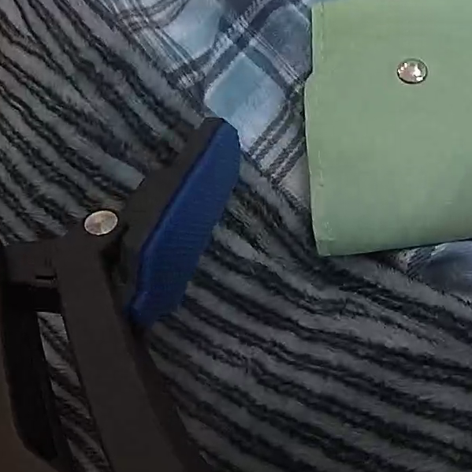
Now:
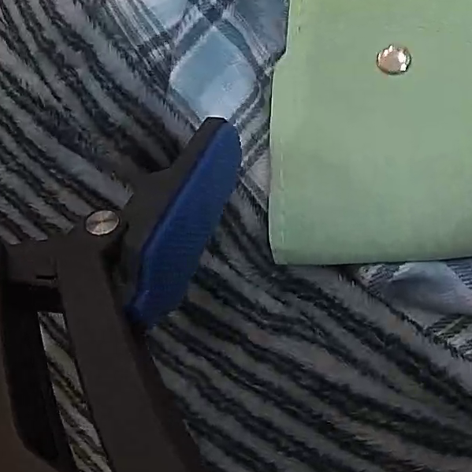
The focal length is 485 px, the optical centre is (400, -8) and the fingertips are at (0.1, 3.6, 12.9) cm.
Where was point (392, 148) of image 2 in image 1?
[417, 146]
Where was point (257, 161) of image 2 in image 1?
[289, 172]
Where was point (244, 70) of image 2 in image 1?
[273, 91]
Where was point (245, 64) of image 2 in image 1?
[273, 85]
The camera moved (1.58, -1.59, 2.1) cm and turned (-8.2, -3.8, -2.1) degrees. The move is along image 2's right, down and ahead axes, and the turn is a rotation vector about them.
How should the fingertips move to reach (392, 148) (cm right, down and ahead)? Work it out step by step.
Match in image 1: (417, 146)
Lens distortion: small
With the camera's turn undone = (417, 146) rotated by (8.2, 3.8, 2.1) degrees = (444, 74)
Shift in y = 74 - 148 = -74 px
Pixels from centre = 74 - (-8) = 82 px
Depth = (focal length * move down - pixels from centre * move ahead) / shift = (485 * (-1.59) - 82 * 2.1) / (-74) = (-771.15 - 172.2) / (-74) = -943.35 / (-74) = 12.7 cm
Right of the camera = (x - centre x) * depth / focal length = (392 - 400) * 12.7 / 485 = -0.2 cm
Down from the camera = (y - centre y) * depth / focal length = (148 - (-8)) * 12.7 / 485 = 4.1 cm
Offset = (right, down, depth) - fingertips = (-0.2, 4.1, 12.7) - (0.1, 3.6, 12.9) = (-0.3, 0.5, -0.2) cm
If I closed now, would that point be between the fingertips? yes
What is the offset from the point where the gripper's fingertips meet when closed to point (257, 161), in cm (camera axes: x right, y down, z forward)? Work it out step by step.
Match in image 1: (289, 172)
Lens distortion: large, but it mostly cancels out here
With the camera's turn undone = (289, 172) rotated by (8.2, 3.8, 2.1) degrees = (321, 91)
Shift in y = 91 - 161 = -70 px
Pixels from centre = 91 - (-8) = 99 px
Depth = (focal length * move down - pixels from centre * move ahead) / shift = (485 * (-1.59) - 99 * 2.1) / (-70) = (-771.15 - 207.9) / (-70) = -979.05 / (-70) = 14.0 cm
Right of the camera ≈ -4.5 cm
Down from the camera ≈ 5.3 cm
Offset = (right, down, depth) - fingertips = (-4.5, 5.3, 14.0) - (0.1, 3.6, 12.9) = (-4.6, 1.7, 1.1) cm
If I closed now, would that point be between the fingertips? no
